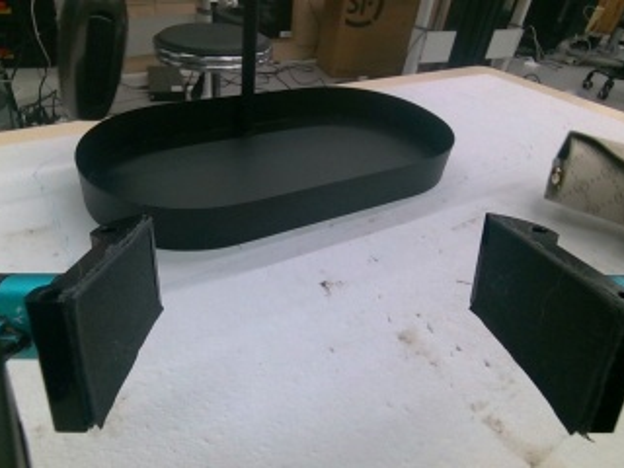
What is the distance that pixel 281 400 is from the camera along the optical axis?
179 mm

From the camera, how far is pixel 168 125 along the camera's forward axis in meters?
0.342

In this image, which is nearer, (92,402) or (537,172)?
(92,402)

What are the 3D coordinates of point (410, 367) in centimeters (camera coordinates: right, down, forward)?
(4.6, 6.3, 20.2)

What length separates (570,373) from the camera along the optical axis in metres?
0.078

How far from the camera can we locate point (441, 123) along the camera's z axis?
0.375 meters

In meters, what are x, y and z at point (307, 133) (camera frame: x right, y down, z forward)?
(-0.005, -0.094, 0.396)

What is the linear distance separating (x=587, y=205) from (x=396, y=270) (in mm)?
155

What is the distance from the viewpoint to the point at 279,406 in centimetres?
17.7

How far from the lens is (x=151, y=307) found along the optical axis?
0.096m

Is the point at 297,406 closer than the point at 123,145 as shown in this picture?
Yes

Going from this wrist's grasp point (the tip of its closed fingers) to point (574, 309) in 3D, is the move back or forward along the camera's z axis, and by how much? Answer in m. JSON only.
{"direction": "back", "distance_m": 0.037}

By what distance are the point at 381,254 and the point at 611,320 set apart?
198 mm

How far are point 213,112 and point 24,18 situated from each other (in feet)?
7.830

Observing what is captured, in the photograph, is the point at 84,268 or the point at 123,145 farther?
the point at 123,145

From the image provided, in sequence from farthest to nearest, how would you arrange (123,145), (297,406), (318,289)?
(123,145) > (318,289) > (297,406)

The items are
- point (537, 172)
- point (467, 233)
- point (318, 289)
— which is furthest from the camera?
point (537, 172)

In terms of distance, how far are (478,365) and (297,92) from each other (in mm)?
288

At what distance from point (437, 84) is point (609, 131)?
0.200 m

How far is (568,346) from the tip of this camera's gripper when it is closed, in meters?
0.058

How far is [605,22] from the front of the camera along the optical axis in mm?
3679

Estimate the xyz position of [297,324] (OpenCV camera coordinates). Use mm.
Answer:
(-8, 46, 214)

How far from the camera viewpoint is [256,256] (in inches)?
9.89

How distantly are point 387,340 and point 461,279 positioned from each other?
73 mm

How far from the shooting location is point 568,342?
79mm

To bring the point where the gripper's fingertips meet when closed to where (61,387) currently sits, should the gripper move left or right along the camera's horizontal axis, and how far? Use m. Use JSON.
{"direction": "left", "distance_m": 0.042}

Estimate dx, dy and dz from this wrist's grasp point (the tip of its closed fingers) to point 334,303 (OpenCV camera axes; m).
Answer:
(0.011, 0.030, 0.115)
